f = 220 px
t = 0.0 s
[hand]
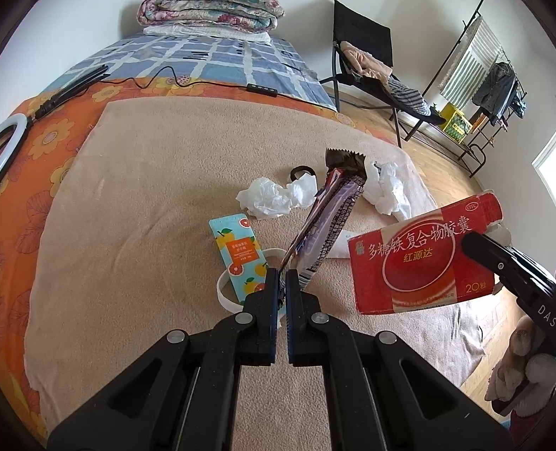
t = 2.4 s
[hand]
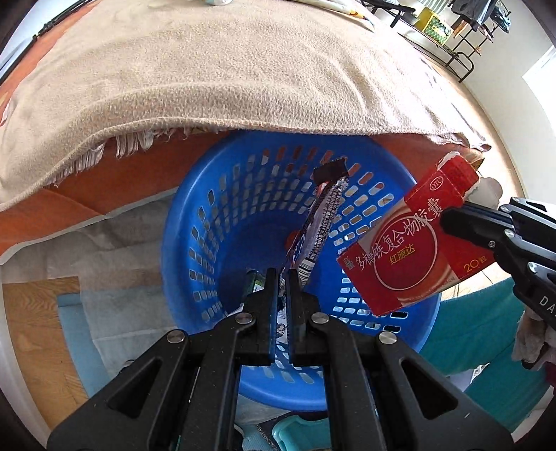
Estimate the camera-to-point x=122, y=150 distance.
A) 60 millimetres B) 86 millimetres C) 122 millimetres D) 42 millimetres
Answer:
B) 86 millimetres
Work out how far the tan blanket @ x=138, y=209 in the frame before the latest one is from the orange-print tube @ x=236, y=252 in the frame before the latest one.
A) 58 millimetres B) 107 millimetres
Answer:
B) 107 millimetres
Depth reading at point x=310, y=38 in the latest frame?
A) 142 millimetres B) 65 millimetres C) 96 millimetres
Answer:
A) 142 millimetres
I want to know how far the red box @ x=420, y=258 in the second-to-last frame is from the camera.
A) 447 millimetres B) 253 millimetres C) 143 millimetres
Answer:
C) 143 millimetres
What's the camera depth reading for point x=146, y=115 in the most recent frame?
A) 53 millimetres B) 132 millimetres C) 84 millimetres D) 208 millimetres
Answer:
C) 84 millimetres
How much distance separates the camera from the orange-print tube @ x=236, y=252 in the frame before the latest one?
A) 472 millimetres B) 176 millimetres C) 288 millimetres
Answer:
B) 176 millimetres
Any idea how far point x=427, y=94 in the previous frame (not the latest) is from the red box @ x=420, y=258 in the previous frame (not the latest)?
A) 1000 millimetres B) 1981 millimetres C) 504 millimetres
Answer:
B) 1981 millimetres
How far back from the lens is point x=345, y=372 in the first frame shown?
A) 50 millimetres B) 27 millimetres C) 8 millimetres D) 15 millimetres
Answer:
A) 50 millimetres
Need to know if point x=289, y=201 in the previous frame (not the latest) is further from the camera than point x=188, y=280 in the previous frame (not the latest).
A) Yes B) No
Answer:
A) Yes
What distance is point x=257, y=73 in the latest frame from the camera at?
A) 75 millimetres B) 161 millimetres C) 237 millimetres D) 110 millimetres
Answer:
D) 110 millimetres
